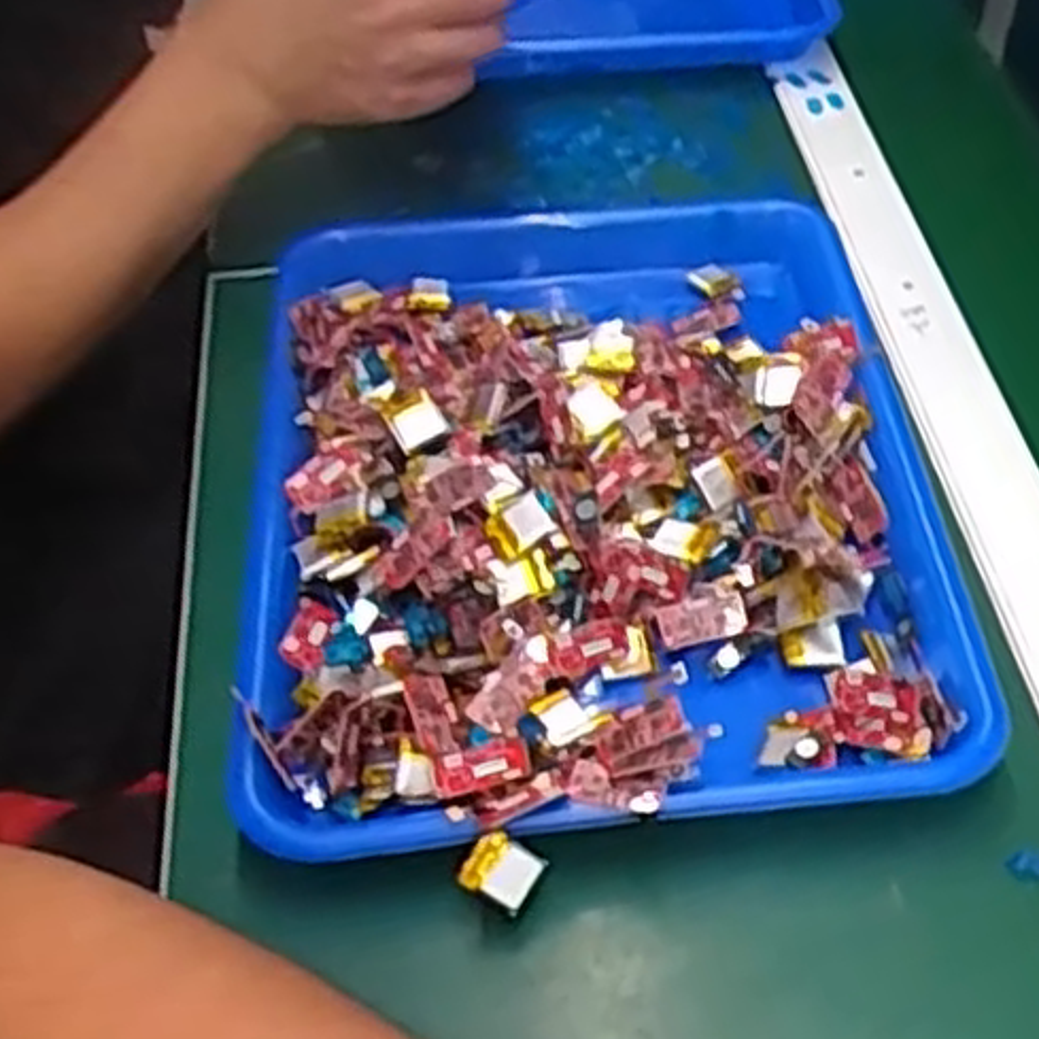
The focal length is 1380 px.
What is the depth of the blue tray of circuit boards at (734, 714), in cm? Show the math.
Edges: (228, 738), (1010, 733)
Physical size ≈ 30.2 cm
Apparent size = sqrt((1010 - 228)^2 + (738 - 733)^2) = 782 px
Distance = focal length * physical size / apparent size = 1380 * 30.2 / 782 = 53.3 cm
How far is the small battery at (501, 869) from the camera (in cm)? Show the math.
Edges: (469, 852), (534, 891)
Physical size ≈ 2.3 cm
Apparent size = sqrt((534 - 469)^2 + (891 - 852)^2) = 76 px
Distance = focal length * physical size / apparent size = 1380 * 2.3 / 76 = 41.8 cm
